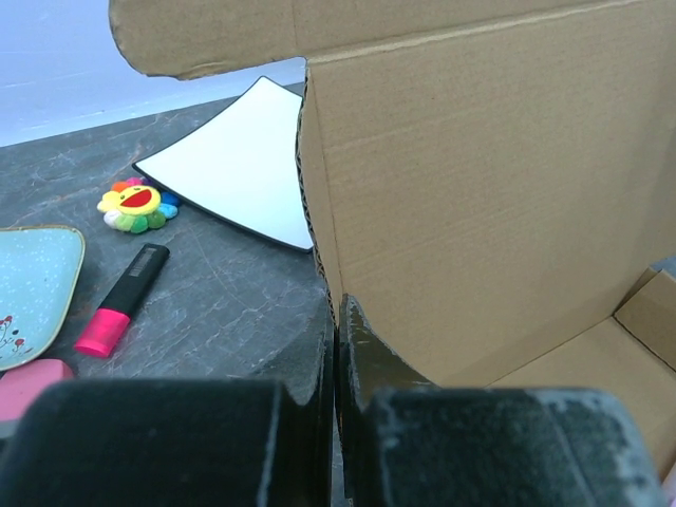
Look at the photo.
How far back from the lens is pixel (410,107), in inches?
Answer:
Estimated at 5.8 inches.
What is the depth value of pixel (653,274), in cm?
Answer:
I'd estimate 32.1 centimeters.
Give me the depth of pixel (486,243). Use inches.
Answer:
Roughly 8.1 inches from the viewpoint.
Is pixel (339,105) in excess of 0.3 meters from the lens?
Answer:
No
